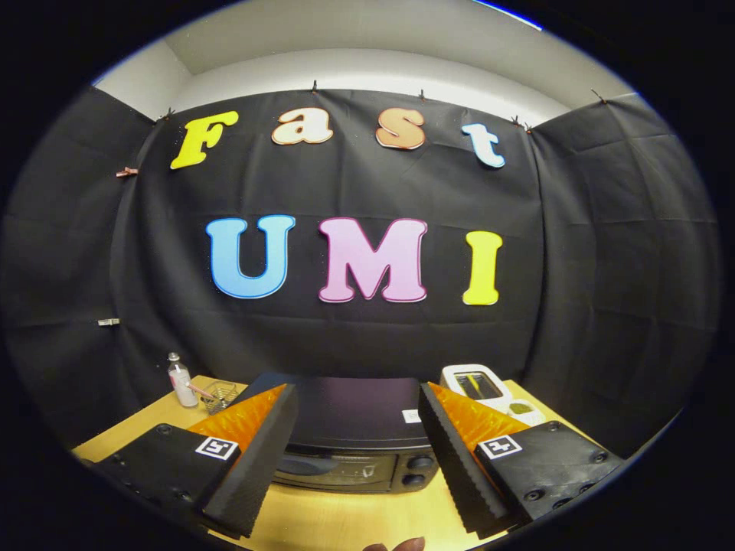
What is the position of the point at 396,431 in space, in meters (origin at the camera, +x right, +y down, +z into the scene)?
(0.042, 0.238, 0.271)

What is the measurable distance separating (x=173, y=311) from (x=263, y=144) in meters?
0.820

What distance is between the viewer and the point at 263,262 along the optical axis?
79.4 cm

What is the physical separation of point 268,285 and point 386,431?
0.664 m

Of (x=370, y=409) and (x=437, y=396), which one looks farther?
(x=370, y=409)

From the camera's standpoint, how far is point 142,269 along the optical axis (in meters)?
0.714

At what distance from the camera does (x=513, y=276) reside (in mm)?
893

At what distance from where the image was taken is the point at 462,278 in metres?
0.864

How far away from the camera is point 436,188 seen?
0.876 meters

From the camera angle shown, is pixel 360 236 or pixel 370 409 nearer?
pixel 370 409

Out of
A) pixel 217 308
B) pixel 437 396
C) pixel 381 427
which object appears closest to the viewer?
pixel 437 396

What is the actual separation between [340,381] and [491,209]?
90.3cm

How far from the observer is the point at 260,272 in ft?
2.596

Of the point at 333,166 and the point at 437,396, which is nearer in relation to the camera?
the point at 437,396

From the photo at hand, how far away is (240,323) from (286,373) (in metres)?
0.258

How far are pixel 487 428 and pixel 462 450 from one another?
0.021m

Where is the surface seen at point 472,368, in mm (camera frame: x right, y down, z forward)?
(262, 260, 544)

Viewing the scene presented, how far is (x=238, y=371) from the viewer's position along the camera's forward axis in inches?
29.87

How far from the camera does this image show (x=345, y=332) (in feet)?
2.661

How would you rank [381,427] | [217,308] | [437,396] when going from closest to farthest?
[437,396]
[381,427]
[217,308]

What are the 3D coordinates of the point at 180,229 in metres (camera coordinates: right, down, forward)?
(-0.715, -0.215, 0.754)

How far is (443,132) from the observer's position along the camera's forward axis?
2.961 feet

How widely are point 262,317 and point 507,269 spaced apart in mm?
942
